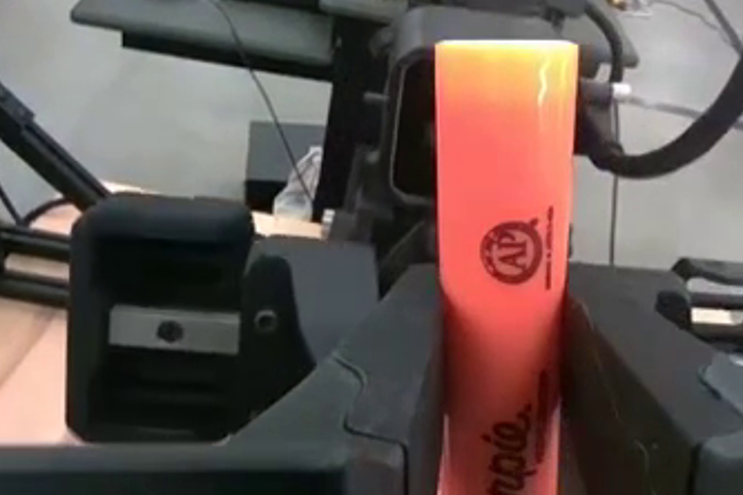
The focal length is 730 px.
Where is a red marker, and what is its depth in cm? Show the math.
Pixel: (507, 81)
Opposite edges: (445, 301), (561, 301)
Span in the image = 561 - 445 = 116 px
True span ≈ 1.5 cm
Distance from the camera = focal length × true span / span in the image = 730 × 1.5 / 116 = 9.4 cm
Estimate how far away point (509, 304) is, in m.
0.09
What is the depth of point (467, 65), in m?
0.09
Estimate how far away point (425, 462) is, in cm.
7.4
